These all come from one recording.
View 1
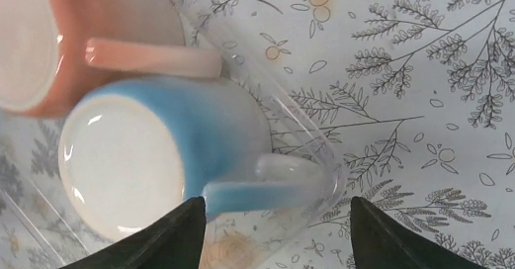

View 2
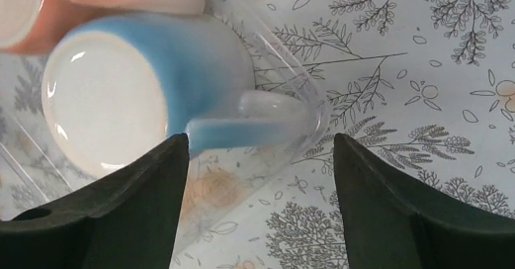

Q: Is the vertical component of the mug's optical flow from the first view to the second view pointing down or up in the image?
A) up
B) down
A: A
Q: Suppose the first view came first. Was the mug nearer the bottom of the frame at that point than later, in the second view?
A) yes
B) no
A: A
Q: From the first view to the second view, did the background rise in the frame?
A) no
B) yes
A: B
